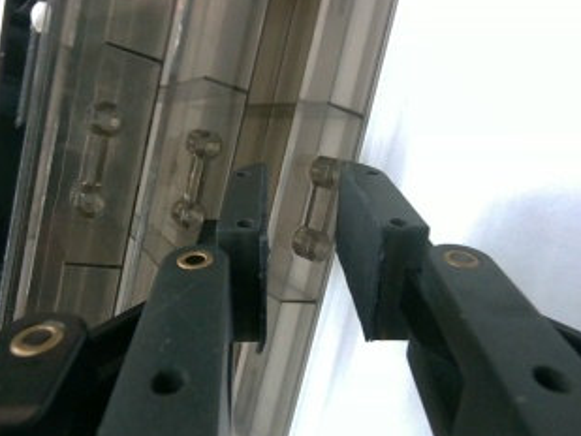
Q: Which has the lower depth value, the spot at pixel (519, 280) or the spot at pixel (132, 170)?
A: the spot at pixel (519, 280)
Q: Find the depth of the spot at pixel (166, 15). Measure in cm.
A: 13.1 cm
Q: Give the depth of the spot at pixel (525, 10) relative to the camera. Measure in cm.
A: 11.3 cm
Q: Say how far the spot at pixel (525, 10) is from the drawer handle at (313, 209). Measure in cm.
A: 8.9 cm
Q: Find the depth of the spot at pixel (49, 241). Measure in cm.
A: 12.5 cm
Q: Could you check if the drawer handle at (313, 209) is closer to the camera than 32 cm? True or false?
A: true
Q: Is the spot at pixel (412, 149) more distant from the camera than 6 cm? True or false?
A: true
